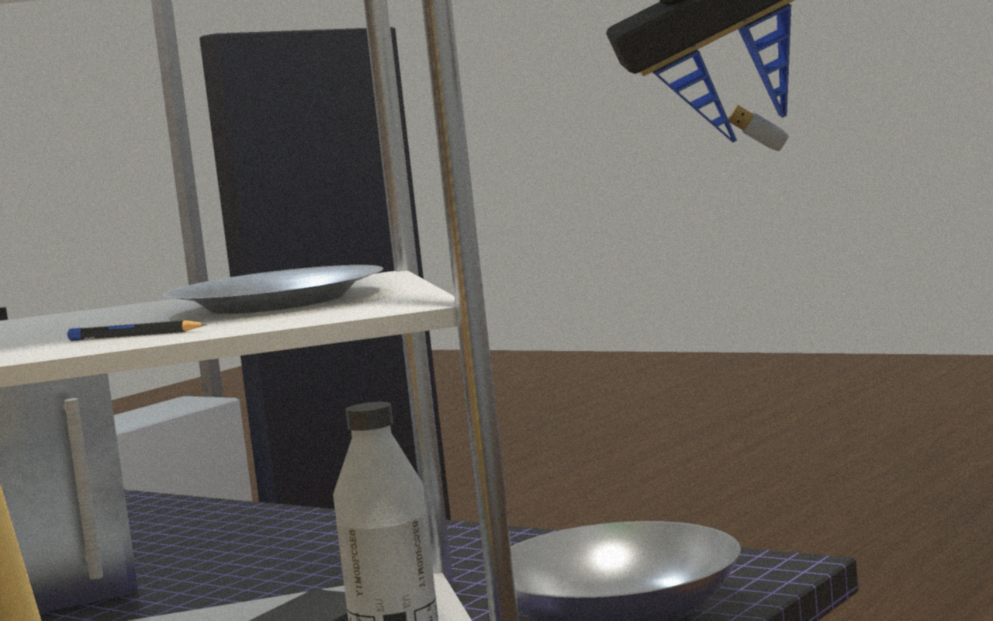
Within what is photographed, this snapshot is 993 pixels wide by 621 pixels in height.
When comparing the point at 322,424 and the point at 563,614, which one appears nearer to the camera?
the point at 563,614

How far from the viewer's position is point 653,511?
151.98 inches

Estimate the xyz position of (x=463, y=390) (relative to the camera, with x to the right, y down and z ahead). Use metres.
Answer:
(-0.122, 0.294, 5.832)

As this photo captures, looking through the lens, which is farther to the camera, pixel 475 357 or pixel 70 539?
pixel 70 539

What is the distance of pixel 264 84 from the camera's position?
3.201 m

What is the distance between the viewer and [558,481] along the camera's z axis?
13.995ft

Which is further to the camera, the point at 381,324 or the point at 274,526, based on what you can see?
the point at 274,526

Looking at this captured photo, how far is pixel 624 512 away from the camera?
3.875m

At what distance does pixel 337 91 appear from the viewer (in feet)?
11.069

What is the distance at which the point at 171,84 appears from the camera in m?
3.597

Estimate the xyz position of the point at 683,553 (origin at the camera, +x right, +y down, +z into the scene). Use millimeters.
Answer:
(146, 189, 1230)

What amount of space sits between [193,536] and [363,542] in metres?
0.576

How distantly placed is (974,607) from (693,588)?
2.024 metres

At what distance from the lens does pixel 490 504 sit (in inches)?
39.56

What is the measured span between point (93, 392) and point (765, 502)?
2705mm

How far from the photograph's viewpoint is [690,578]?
1207 millimetres

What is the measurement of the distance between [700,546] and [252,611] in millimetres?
357
